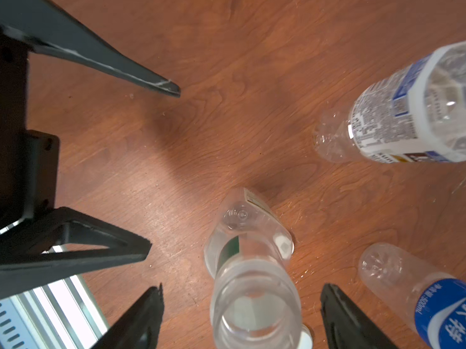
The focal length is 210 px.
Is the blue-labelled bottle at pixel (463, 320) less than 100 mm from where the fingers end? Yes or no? no
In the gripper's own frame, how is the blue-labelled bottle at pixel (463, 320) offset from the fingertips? right: 170 mm, down: 77 mm, forward: 40 mm
